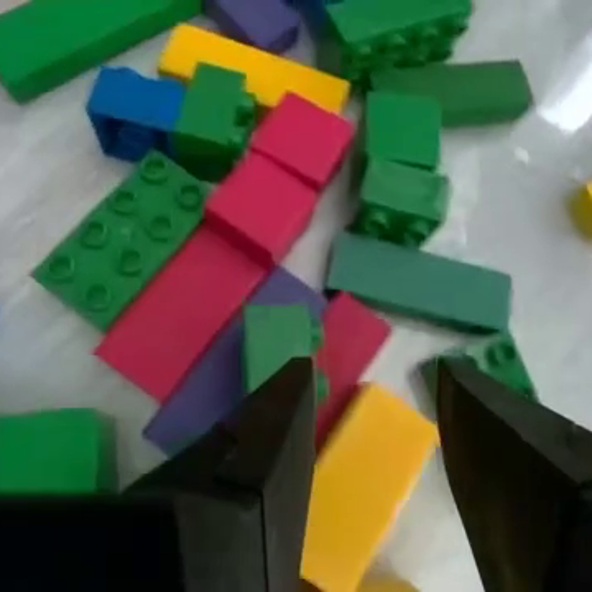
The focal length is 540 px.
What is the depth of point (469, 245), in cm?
23.3
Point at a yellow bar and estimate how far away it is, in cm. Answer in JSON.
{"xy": [278, 76], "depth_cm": 22.3}
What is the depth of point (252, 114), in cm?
20.5
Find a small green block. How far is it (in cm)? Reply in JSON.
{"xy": [51, 446], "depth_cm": 15.6}
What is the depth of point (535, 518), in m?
0.07
